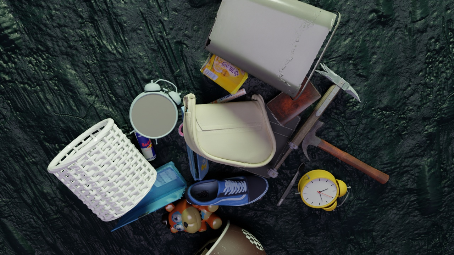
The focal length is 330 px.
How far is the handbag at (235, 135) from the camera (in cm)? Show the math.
Edge pixels: (183, 131), (272, 131)
Physical span ≈ 22.4 cm
Span in the image = 272 - 183 = 89 px
Distance = focal length × physical span / span in the image = 330 × 22.4 / 89 = 83.1 cm
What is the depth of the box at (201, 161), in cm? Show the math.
Edge pixels: (184, 106), (195, 180)
Physical span ≈ 19.8 cm
Span in the image = √((195 - 184)² + (180 - 106)²) = 75 px
Distance = focal length × physical span / span in the image = 330 × 19.8 / 75 = 87.1 cm
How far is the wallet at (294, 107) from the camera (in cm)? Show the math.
Edge pixels: (273, 115), (313, 85)
Physical span ≈ 12.6 cm
Span in the image = √((313 - 273)² + (115 - 85)²) = 50 px
Distance = focal length × physical span / span in the image = 330 × 12.6 / 50 = 83.2 cm
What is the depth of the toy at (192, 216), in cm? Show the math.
Edge pixels: (162, 217), (221, 218)
Physical span ≈ 17.5 cm
Span in the image = √((221 - 162)² + (218 - 217)²) = 59 px
Distance = focal length × physical span / span in the image = 330 × 17.5 / 59 = 97.9 cm
